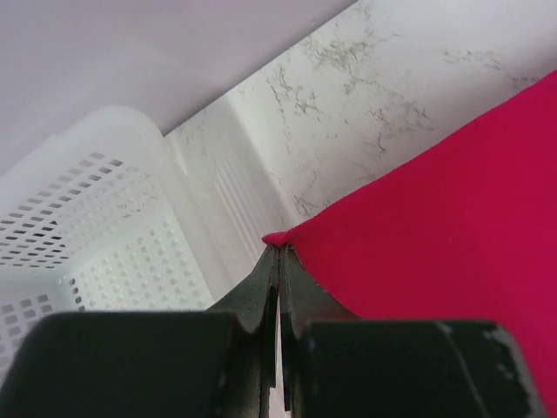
What is the depth separation between the surface at column 145, row 30 and the surface at column 235, row 217, the farther of the two? Roughly is fine. -> Seen from the camera, the surface at column 235, row 217 lies further off than the surface at column 145, row 30 by about 3 in.
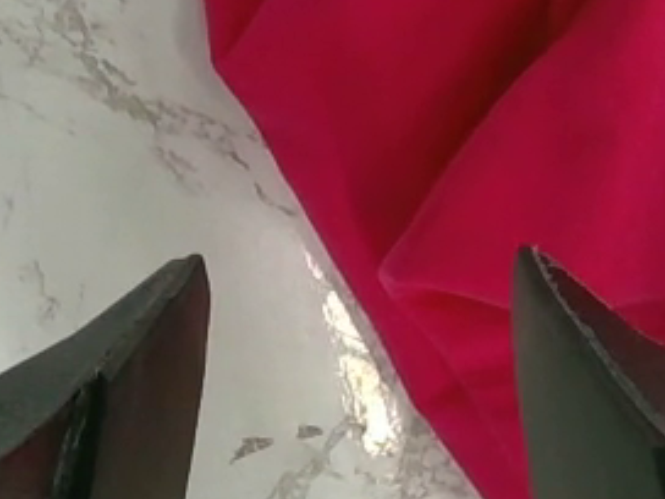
What is the depth separation between the surface at column 37, row 443 and the surface at column 84, row 52, the farther of the two? Roughly is fine. -> Seen from the camera, the surface at column 84, row 52 lies further off than the surface at column 37, row 443 by about 8 in.
